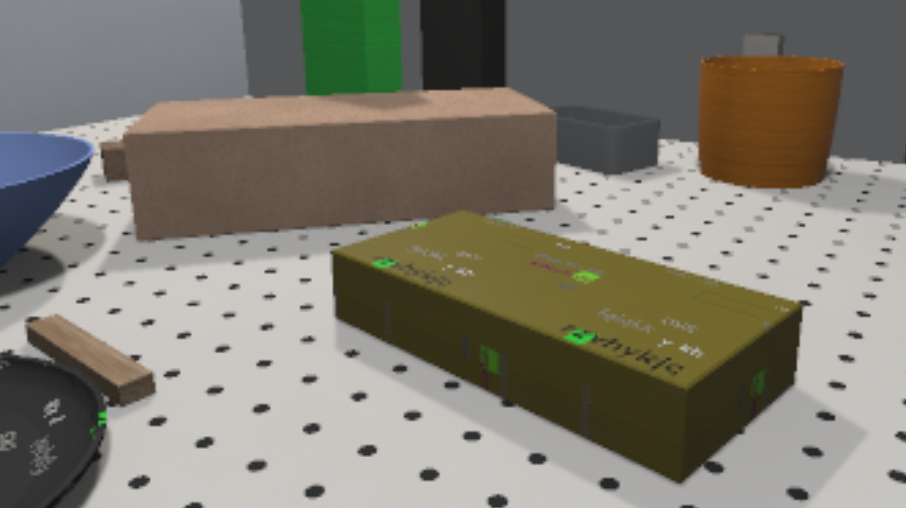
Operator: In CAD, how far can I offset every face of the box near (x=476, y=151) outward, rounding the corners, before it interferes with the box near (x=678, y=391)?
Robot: 88 millimeters
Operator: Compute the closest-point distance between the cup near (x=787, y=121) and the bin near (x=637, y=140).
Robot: 29 millimeters
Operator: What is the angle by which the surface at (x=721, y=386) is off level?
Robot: 90 deg
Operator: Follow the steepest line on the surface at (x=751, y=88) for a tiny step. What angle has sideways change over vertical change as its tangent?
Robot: 1 deg
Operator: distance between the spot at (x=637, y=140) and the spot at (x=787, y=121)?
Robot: 107 millimeters
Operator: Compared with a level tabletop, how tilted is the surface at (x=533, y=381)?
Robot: 90 deg
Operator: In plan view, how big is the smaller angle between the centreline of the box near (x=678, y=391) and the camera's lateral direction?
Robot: 46 deg
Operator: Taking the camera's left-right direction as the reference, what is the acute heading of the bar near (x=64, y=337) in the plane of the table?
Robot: 42 deg
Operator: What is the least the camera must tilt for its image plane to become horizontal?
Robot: 70 deg
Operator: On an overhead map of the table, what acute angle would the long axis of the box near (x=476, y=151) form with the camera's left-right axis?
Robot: 11 deg
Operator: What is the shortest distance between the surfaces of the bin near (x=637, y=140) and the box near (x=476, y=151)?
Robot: 41 millimeters
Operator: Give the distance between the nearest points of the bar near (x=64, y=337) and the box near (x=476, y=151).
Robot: 116 millimeters
